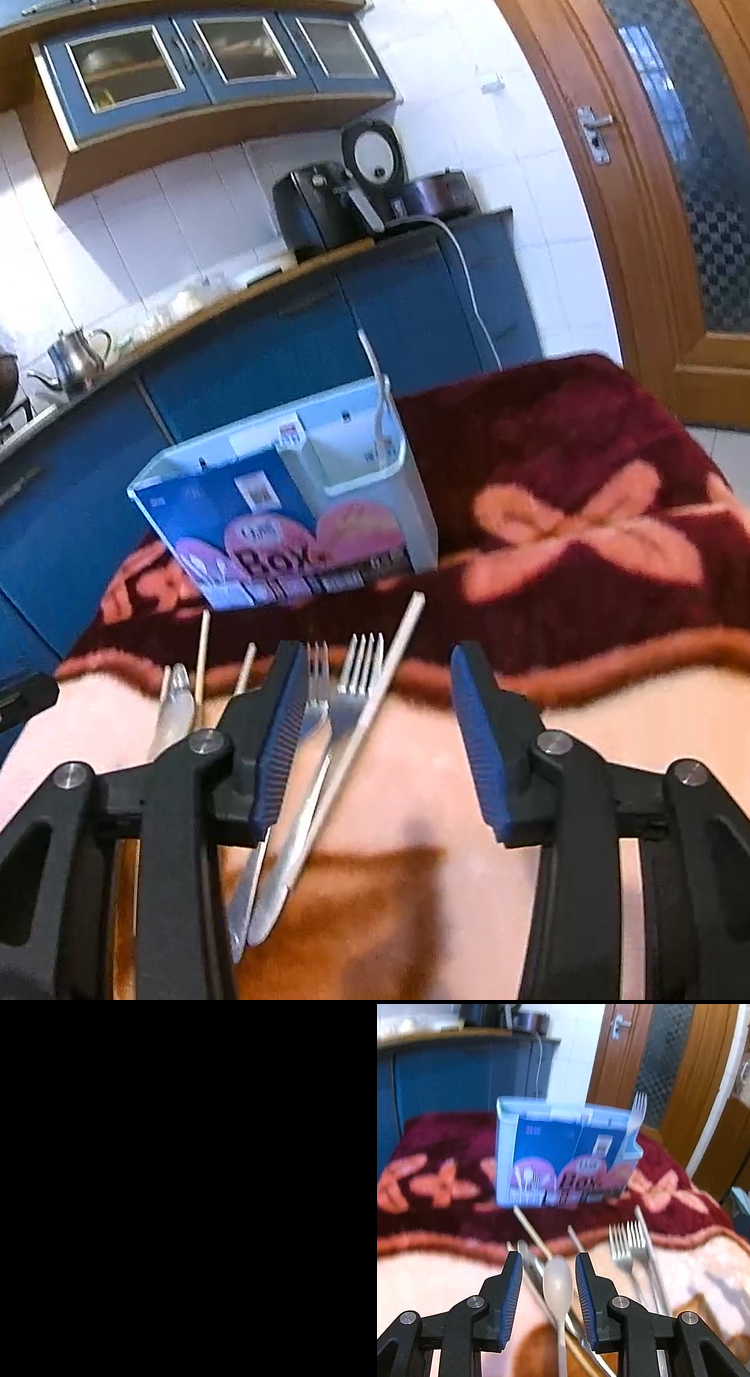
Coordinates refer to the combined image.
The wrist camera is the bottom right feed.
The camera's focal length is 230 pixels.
### will need to grip the light blue utensil box located at (564, 1153), how wide is it
[centimetres]
13.4 centimetres

